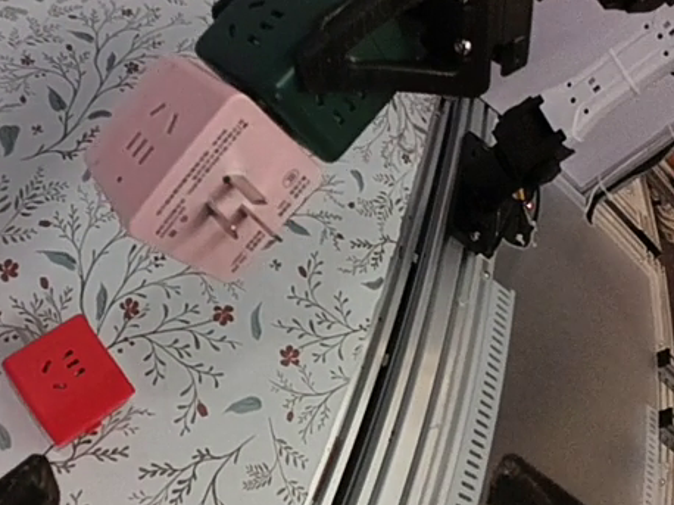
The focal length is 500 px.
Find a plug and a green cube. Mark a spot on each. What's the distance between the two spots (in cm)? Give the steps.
Plug: pixel (203, 178), depth ≈ 16.4 cm
Green cube: pixel (249, 46), depth ≈ 16.5 cm
Offset across the image ≈ 4.9 cm
Depth offset = 16.5 - 16.4 = 0.1 cm
Straight-line distance = sqrt(offset across the image^2 + depth offset^2) = sqrt(4.9^2 + 0.1^2) = 4.9 cm
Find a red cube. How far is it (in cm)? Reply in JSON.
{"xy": [65, 374], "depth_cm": 26.4}
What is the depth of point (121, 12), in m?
0.51
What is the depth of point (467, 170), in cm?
59.6
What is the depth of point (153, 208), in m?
0.16
